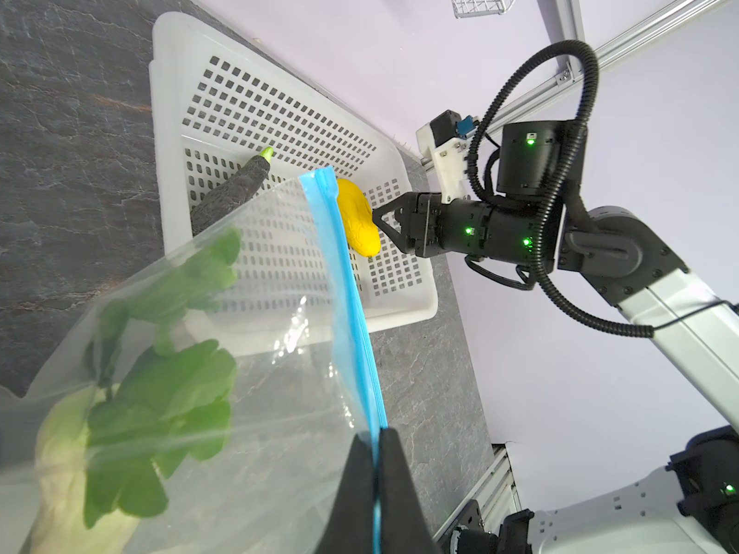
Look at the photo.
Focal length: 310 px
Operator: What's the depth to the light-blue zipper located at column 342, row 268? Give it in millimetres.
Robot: The light-blue zipper located at column 342, row 268 sits 110 millimetres from the camera.
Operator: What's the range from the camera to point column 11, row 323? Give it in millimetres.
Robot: In this image, the depth of point column 11, row 323 is roughly 207 millimetres.
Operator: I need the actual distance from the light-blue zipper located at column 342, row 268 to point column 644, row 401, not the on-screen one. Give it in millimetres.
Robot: The vector from the light-blue zipper located at column 342, row 268 to point column 644, row 401 has a length of 776 millimetres.
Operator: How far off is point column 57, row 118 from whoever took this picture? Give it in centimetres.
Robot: In camera coordinates, point column 57, row 118 has a depth of 25.5 centimetres.
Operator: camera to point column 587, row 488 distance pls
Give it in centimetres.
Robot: The depth of point column 587, row 488 is 66.3 centimetres.
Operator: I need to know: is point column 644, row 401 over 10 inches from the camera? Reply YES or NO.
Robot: YES.
